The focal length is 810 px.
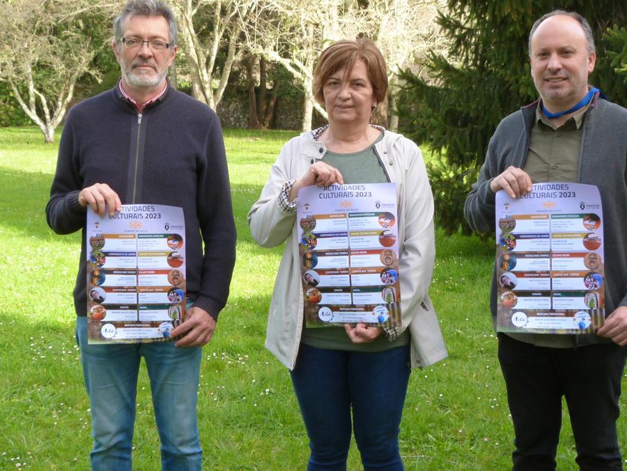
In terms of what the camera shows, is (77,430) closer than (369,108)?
No

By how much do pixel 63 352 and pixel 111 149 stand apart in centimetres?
383

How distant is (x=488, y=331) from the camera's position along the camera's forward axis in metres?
6.83

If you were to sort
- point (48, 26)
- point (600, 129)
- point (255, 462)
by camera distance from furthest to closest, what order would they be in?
1. point (48, 26)
2. point (255, 462)
3. point (600, 129)

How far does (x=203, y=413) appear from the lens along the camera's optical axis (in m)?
5.24

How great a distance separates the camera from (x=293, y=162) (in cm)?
313

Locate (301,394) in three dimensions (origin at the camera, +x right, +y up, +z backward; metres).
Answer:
(-0.05, -0.62, -3.16)

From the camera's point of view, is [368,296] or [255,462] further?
[255,462]

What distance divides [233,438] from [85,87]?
129 ft

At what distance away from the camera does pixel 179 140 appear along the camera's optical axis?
311 centimetres

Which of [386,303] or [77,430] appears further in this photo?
[77,430]

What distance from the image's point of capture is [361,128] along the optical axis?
3.10m

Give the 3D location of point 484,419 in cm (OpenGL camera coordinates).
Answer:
(108, -115, -504)

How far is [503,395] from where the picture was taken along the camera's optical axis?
5.40 metres

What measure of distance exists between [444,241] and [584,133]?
7711 mm

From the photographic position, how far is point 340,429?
3.17 m

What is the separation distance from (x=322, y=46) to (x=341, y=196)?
2292 cm

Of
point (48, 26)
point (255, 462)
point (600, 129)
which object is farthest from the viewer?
point (48, 26)

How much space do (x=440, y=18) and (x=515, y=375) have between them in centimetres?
699

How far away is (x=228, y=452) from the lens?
184 inches

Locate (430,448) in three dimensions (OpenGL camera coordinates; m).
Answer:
(0.68, -1.24, -4.68)

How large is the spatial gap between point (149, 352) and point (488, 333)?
4.20m

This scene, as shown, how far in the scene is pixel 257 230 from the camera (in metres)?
3.13
